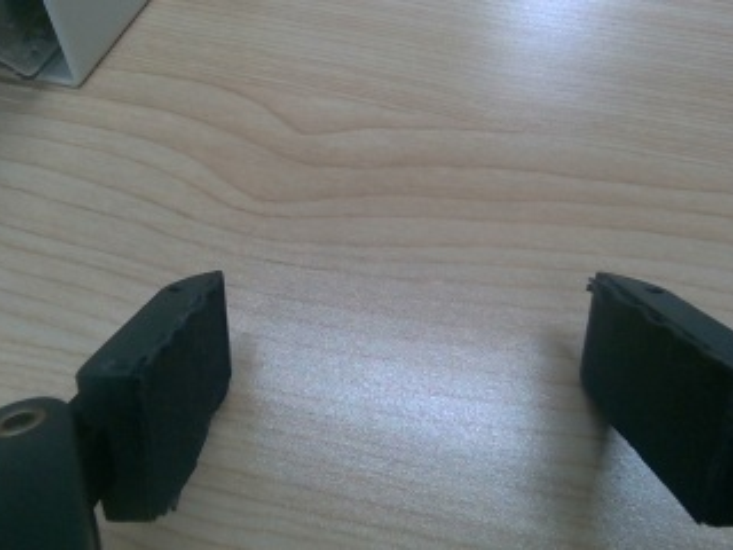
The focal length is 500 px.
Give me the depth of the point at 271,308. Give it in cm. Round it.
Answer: 12 cm
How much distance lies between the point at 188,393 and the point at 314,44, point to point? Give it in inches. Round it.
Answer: 5 in
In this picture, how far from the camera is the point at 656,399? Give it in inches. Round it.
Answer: 3 in
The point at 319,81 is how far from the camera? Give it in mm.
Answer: 150 mm
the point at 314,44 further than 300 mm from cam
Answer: No
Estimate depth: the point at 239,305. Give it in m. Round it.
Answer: 0.12 m
